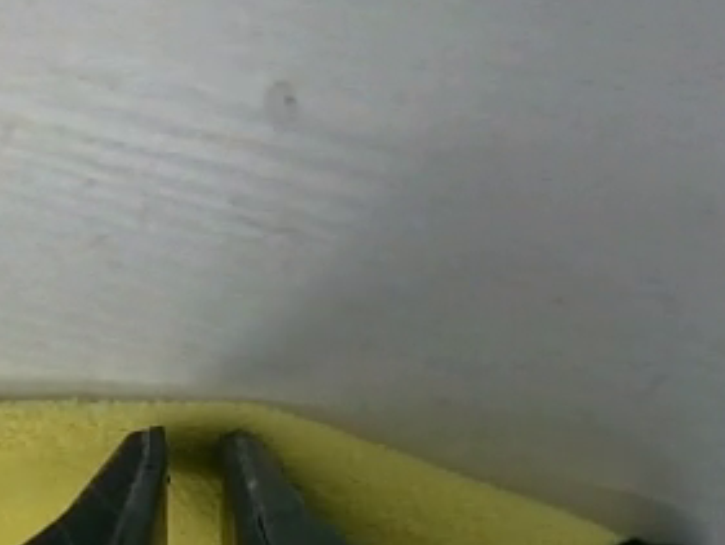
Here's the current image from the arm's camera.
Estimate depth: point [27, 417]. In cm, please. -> 15.7 centimeters
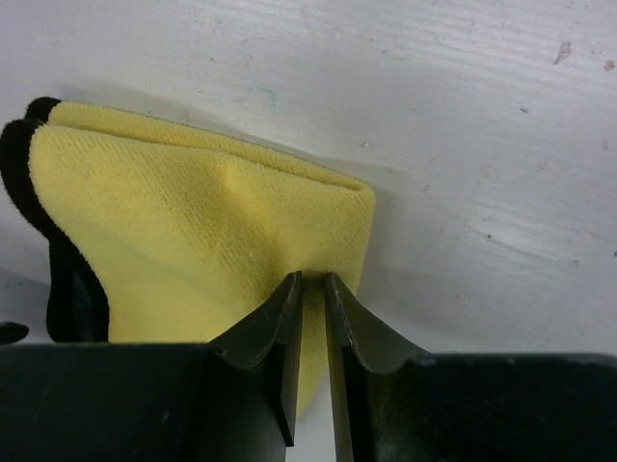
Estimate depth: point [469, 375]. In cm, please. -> 3.2 centimeters
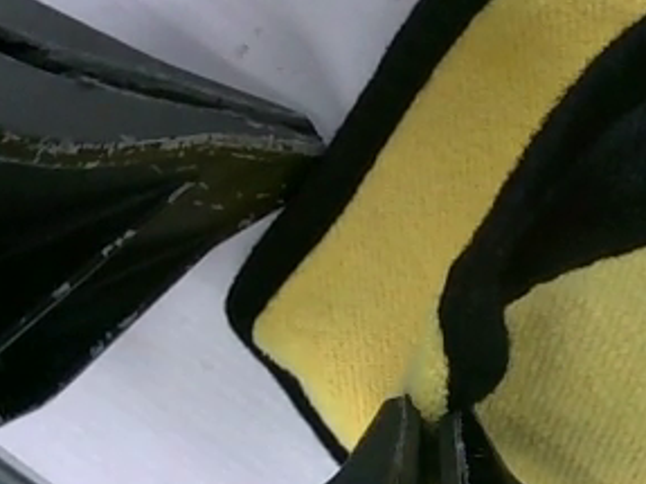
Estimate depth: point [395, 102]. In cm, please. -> 17.6 centimeters
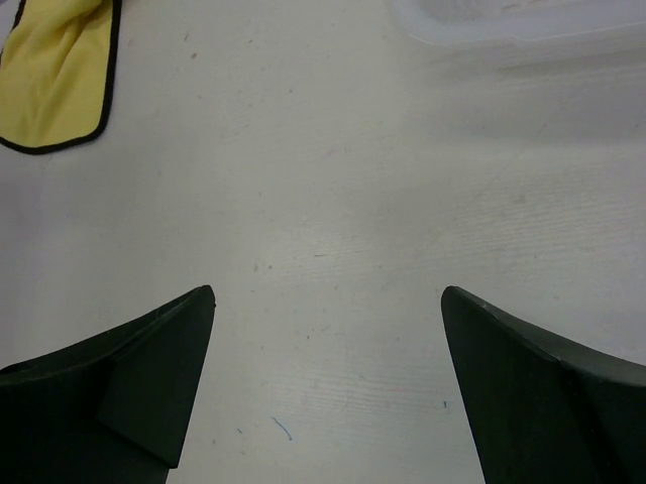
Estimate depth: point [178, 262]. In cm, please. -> 38.8 centimeters
